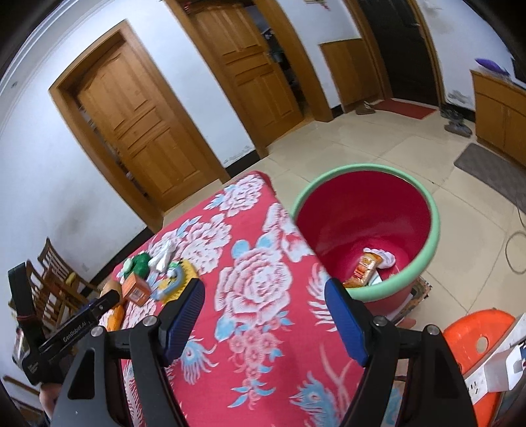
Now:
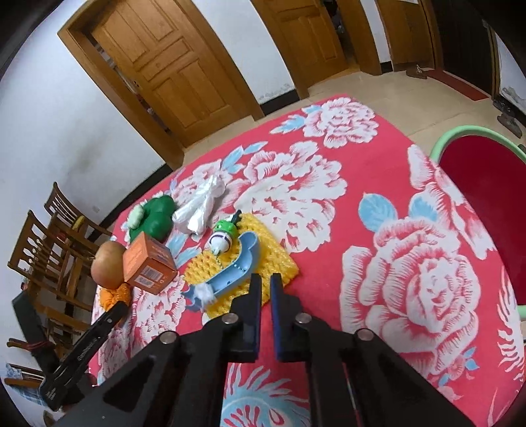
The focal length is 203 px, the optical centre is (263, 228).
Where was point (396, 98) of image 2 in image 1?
[345, 141]
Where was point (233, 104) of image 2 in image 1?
[202, 169]
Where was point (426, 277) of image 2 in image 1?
[256, 276]
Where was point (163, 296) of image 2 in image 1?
[144, 306]
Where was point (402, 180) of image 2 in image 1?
[258, 228]
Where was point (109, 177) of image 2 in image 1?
[97, 238]
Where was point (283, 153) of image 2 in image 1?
[207, 223]
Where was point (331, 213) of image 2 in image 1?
[220, 253]
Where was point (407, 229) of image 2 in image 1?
[251, 254]
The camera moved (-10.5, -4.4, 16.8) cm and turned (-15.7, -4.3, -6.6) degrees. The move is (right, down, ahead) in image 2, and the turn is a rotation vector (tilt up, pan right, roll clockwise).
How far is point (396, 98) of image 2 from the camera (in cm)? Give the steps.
Same point in image 1: (345, 141)
Lens distortion: too large to triangulate
Depth ≈ 104.7 cm
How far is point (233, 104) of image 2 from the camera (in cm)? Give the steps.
Same point in image 1: (202, 169)
Lens distortion: too large to triangulate
Depth ≈ 160.2 cm
